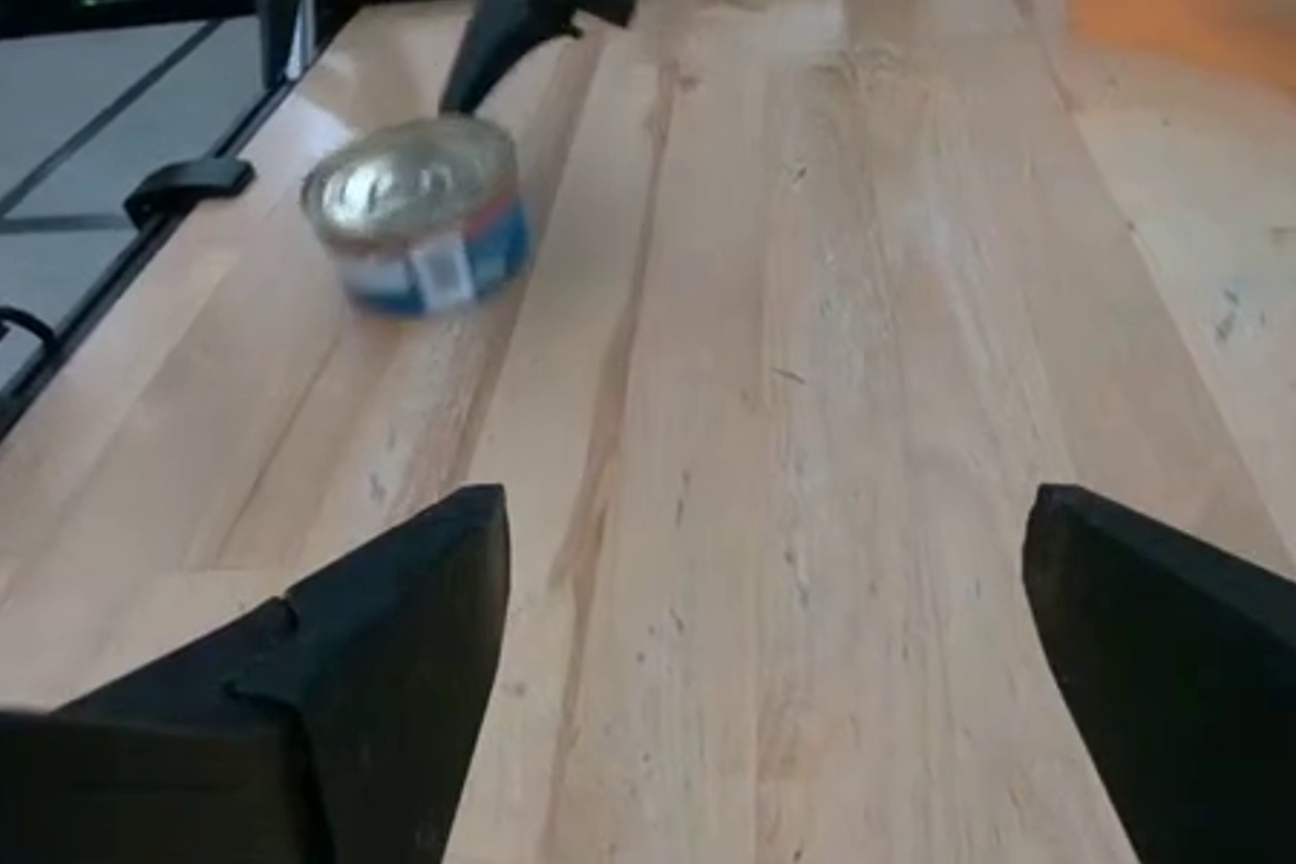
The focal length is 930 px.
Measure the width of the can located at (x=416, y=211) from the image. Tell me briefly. In reality, the can located at (x=416, y=211) is 7.5 cm wide.
